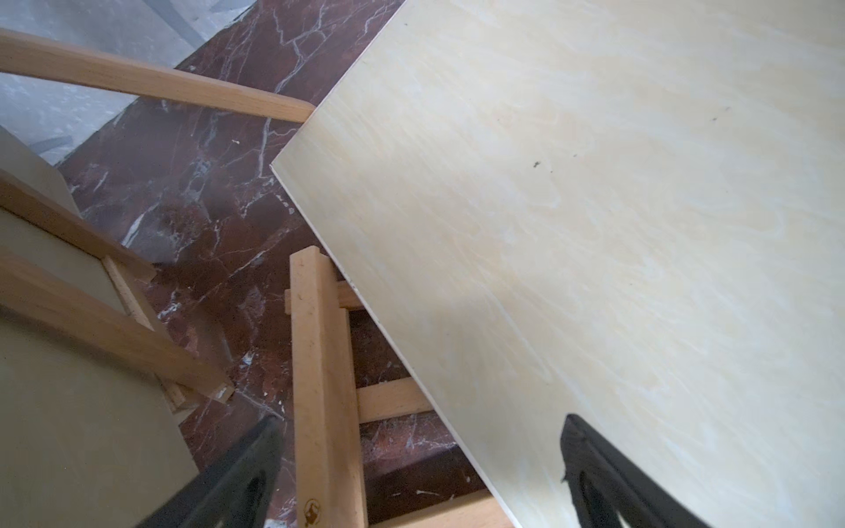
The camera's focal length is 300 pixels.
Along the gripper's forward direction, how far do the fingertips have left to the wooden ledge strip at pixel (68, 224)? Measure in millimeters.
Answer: 144 mm.
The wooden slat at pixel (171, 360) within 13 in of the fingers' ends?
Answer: Yes.
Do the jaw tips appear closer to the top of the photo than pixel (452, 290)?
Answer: No.
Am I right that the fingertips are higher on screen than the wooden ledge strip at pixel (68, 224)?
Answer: No.
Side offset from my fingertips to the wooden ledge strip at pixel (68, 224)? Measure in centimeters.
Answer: 26.0 cm to the left.
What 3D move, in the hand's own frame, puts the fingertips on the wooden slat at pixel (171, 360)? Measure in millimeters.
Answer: 167 mm to the left / 56 mm down / 87 mm forward.
